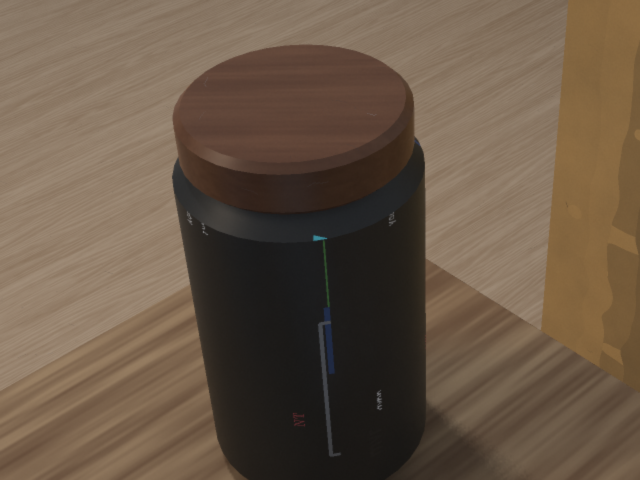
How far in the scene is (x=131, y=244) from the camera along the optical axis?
1.944 meters

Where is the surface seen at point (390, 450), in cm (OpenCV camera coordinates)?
(2.1, 6.1, 32.2)

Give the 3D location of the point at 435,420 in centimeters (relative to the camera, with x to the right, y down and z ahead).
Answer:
(3.7, 5.8, 35.3)

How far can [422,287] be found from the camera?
305 millimetres

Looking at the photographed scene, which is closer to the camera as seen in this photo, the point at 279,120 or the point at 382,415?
the point at 279,120

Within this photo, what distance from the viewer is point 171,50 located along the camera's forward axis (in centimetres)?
250.3

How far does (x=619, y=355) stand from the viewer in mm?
600

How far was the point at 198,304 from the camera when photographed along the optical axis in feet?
0.989

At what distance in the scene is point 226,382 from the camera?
0.309 metres

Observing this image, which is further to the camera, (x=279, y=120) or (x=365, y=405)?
(x=365, y=405)

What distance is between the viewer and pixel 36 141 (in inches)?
87.89

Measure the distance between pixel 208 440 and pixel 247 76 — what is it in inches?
4.92

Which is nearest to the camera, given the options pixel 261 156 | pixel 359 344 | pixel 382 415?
pixel 261 156

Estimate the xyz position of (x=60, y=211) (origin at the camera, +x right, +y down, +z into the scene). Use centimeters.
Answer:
(-47.8, -5.2, 203.6)

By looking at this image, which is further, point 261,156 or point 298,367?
point 298,367

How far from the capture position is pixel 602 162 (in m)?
0.545

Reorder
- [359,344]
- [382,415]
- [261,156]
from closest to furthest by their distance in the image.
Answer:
[261,156] < [359,344] < [382,415]

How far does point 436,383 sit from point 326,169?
0.132m

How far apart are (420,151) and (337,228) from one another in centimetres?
3.9

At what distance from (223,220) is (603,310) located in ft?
1.216

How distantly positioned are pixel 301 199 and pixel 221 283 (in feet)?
0.120

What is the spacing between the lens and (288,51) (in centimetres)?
29.9

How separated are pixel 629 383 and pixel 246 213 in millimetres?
394
